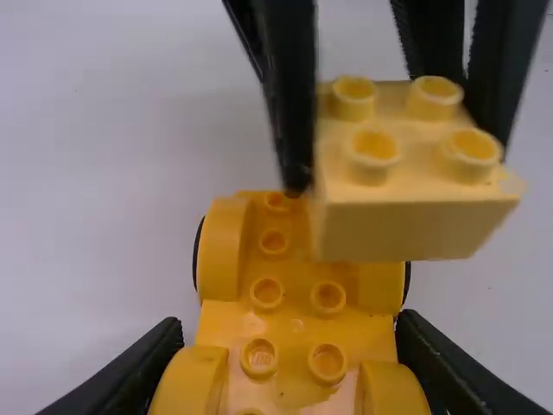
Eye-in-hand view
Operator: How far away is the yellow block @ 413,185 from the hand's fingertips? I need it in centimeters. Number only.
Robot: 5.9
